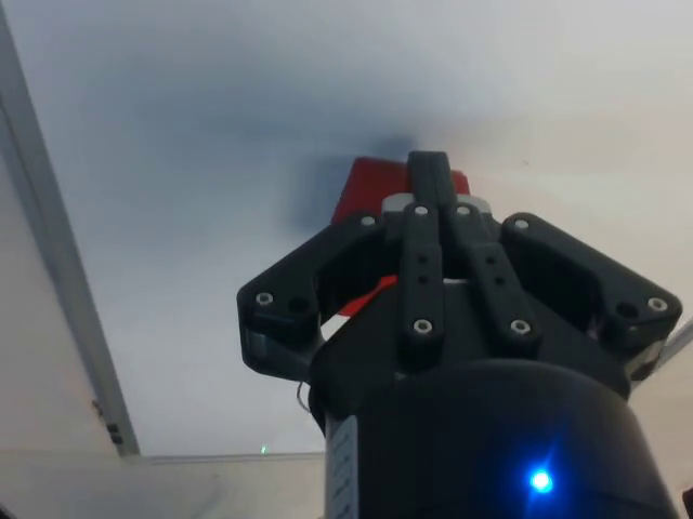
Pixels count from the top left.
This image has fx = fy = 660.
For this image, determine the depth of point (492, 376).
118 millimeters
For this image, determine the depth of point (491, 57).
240 millimeters
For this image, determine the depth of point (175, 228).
309 millimeters
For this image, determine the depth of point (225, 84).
243 millimeters
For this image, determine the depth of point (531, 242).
181 millimeters
